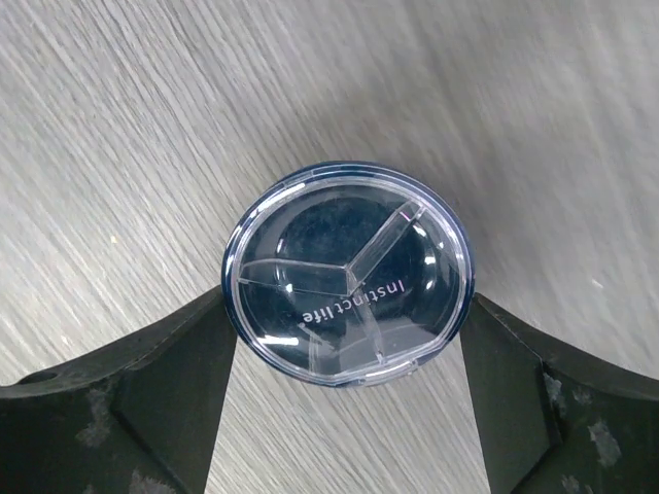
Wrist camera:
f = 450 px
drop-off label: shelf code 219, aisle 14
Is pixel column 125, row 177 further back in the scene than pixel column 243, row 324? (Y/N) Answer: Y
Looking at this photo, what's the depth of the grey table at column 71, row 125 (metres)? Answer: 0.16 metres
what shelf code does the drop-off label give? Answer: shelf code 219
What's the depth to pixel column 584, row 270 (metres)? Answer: 0.16 metres
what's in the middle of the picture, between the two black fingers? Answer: a round dark blue case with a clear lid
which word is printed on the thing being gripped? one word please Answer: instinclife
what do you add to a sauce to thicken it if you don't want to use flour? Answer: a cornstarch slurry
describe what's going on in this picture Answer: two black gripper fingers are holding a round, dark blue case with a clear lid and dividers inside. behind it is a grey surface with a streaky, wood-like grain.
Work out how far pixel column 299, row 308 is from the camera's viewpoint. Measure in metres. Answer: 0.13 metres
